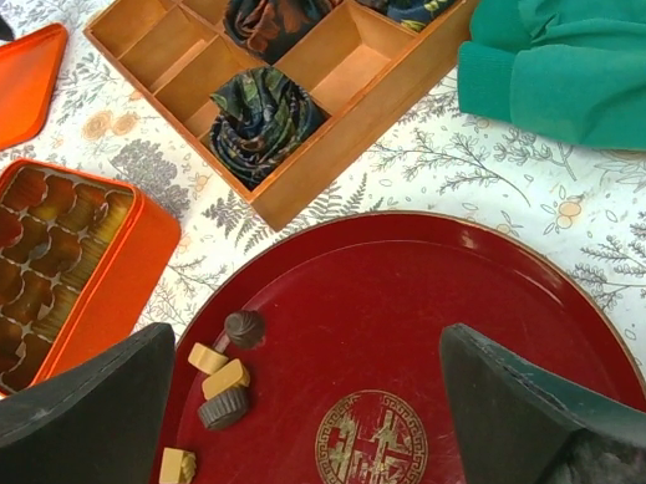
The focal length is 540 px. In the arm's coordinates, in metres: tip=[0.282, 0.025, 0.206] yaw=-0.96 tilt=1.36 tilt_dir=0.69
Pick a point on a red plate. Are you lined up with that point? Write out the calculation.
Red plate: at (329, 475)
Going straight down, the gripper lands at: (433, 444)
Gap right in the picture ≈ -0.065 m
Gap up in the picture ≈ -0.014 m
Picture right, in the arm's axes = (cos(yaw), sin(yaw)) = (cos(-0.96), sin(-0.96)) = (0.574, -0.819)
Picture up, in the arm's axes = (-sin(yaw), cos(yaw)) = (0.819, 0.574)
Move = gap right × picture right + gap up × picture up = -0.065 × (0.574, -0.819) + (-0.014) × (0.819, 0.574) = (-0.049, 0.045) m
Target = tip + move = (0.282, 0.025) + (-0.049, 0.045) = (0.233, 0.070) m
Distance to move = √((-0.049)² + 0.045²) = 0.067 m
Lined up (within 0.02 m)? 0.067 ≥ 0.02, so no
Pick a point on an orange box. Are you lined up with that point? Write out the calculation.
Orange box: at (69, 235)
Going straight down, the gripper lands at: (433, 444)
Gap right in the picture ≈ -0.279 m
Gap up in the picture ≈ 0.181 m
Picture right, in the arm's axes = (cos(yaw), sin(yaw)) = (cos(-0.96), sin(-0.96)) = (0.574, -0.819)
Picture up, in the arm's axes = (-sin(yaw), cos(yaw)) = (0.819, 0.574)
Move = gap right × picture right + gap up × picture up = -0.279 × (0.574, -0.819) + 0.181 × (0.819, 0.574) = (-0.012, 0.332) m
Target = tip + move = (0.282, 0.025) + (-0.012, 0.332) = (0.270, 0.357) m
Distance to move = √((-0.012)² + 0.332²) = 0.332 m
Lined up (within 0.02 m)? 0.332 ≥ 0.02, so no
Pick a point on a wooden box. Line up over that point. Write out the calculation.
Wooden box: at (365, 59)
Going straight down, the gripper lands at: (433, 444)
Gap right in the picture ≈ -0.022 m
Gap up in the picture ≈ 0.317 m
Picture right, in the arm's axes = (cos(yaw), sin(yaw)) = (cos(-0.96), sin(-0.96)) = (0.574, -0.819)
Picture up, in the arm's axes = (-sin(yaw), cos(yaw)) = (0.819, 0.574)
Move = gap right × picture right + gap up × picture up = -0.022 × (0.574, -0.819) + 0.317 × (0.819, 0.574) = (0.247, 0.200) m
Target = tip + move = (0.282, 0.025) + (0.247, 0.200) = (0.529, 0.225) m
Distance to move = √(0.247² + 0.200²) = 0.318 m
Lined up before moving (within 0.02 m)? 0.318 ≥ 0.02, so no
